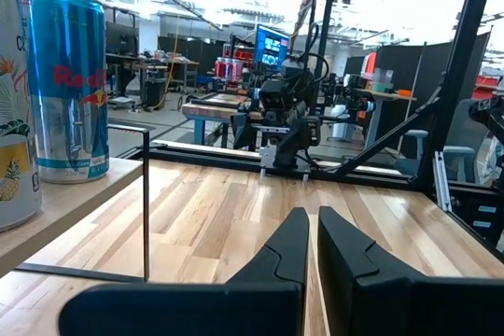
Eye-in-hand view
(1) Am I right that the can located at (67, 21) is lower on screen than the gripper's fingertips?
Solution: no
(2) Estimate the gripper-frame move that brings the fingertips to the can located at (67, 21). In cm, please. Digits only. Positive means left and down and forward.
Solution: (16, -8, 13)
